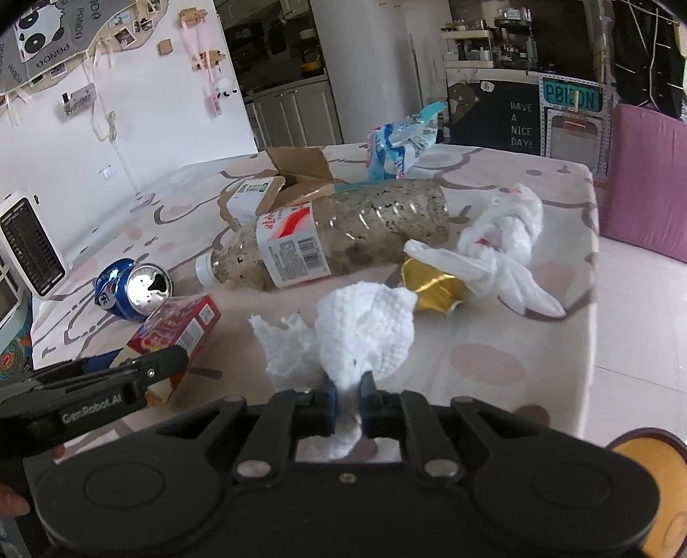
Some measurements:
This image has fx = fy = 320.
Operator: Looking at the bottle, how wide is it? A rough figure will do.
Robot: approx. 6 centimeters
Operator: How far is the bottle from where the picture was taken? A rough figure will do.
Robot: approx. 24 centimeters
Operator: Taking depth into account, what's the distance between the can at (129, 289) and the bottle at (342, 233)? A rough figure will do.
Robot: approx. 21 centimeters
